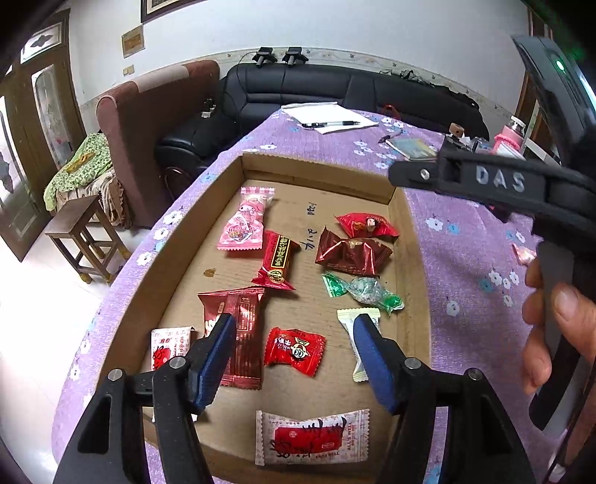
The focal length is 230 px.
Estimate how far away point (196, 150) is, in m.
0.993
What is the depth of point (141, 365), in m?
0.135
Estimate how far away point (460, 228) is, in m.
0.255
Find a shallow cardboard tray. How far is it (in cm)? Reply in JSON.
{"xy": [166, 301], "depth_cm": 17.1}
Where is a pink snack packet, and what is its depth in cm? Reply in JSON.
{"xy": [334, 439], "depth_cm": 10.8}
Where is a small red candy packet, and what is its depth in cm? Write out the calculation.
Pixel: (298, 348)
Opposite edges: (266, 343), (321, 357)
Apparent size = sqrt((321 - 266)^2 + (357 - 343)^2) = 57 px
Real size ≈ 3.8 cm
Depth = focal length * real size / apparent size = 230 * 3.8 / 57 = 15.3 cm
